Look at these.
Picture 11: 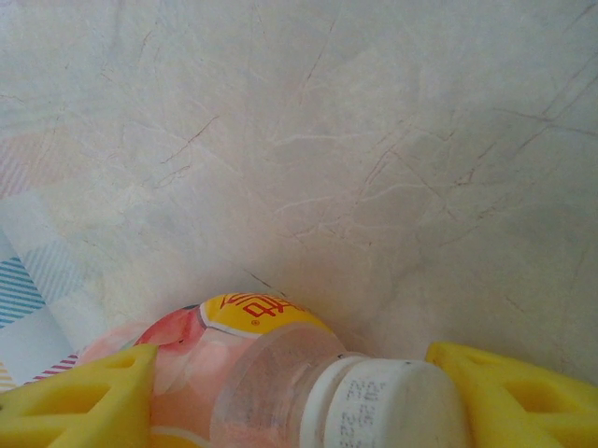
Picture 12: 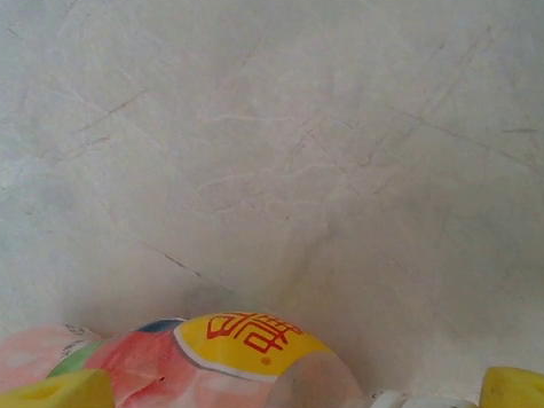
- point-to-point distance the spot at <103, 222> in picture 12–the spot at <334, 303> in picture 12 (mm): 103
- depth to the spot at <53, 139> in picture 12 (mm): 185
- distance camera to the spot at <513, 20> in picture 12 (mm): 90
